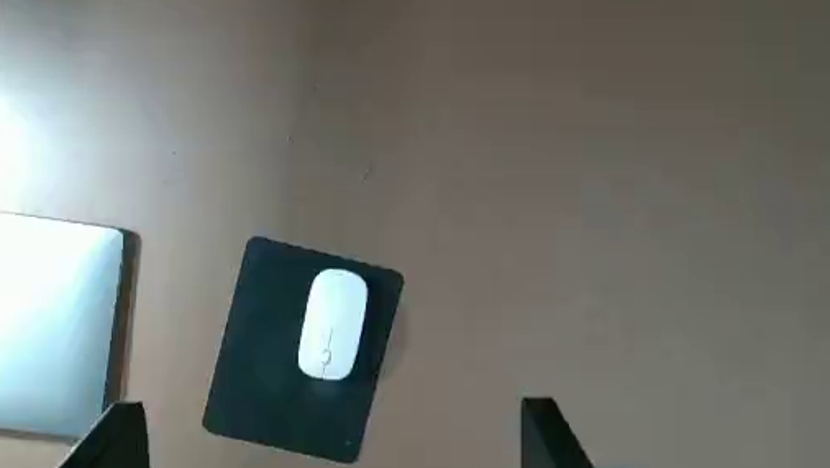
the white mouse at [337, 299] longest dimension (metres): 0.11
the white mouse at [337, 299] breadth (metres): 0.06
the white mouse at [337, 299] distance to camera (metres): 0.63
